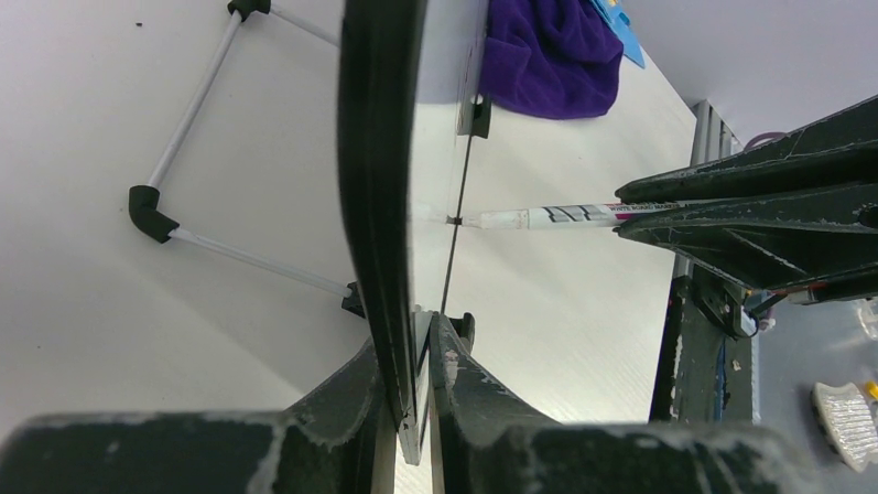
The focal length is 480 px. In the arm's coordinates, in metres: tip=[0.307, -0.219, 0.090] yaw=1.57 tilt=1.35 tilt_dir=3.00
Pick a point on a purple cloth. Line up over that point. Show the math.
Purple cloth: pixel (552, 60)
Spot straight below the gripper: (314, 376)
Offset right in the image ≈ 0.190 m
Offset up in the image ≈ 0.295 m
Image right, in the arm's axes = (cos(yaw), sin(yaw)) = (cos(1.57), sin(1.57)) = (0.001, 1.000)
Image up, in the arm's axes = (-sin(yaw), cos(yaw)) = (-1.000, 0.001)
Move = offset right × image right + offset up × image up = 0.190 × (0.001, 1.000) + 0.295 × (-1.000, 0.001) = (-0.295, 0.190) m
New position = tip + move = (0.307, -0.219) + (-0.295, 0.190) = (0.012, -0.029) m
Length of the move = √((-0.295)² + 0.190²) = 0.351 m
Lined up to begin with (within 0.02 m)? 0.351 ≥ 0.02, so no
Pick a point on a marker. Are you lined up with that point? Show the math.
Marker: pixel (587, 215)
Spot straight below the gripper: (314, 376)
Offset right in the image ≈ 0.078 m
Offset up in the image ≈ 0.057 m
Image right, in the arm's axes = (cos(yaw), sin(yaw)) = (cos(1.57), sin(1.57)) = (0.001, 1.000)
Image up, in the arm's axes = (-sin(yaw), cos(yaw)) = (-1.000, 0.001)
Move = offset right × image right + offset up × image up = 0.078 × (0.001, 1.000) + 0.057 × (-1.000, 0.001) = (-0.057, 0.078) m
New position = tip + move = (0.307, -0.219) + (-0.057, 0.078) = (0.250, -0.141) m
Length of the move = √((-0.057)² + 0.078²) = 0.097 m
Lined up (within 0.02 m)? 0.097 ≥ 0.02, so no
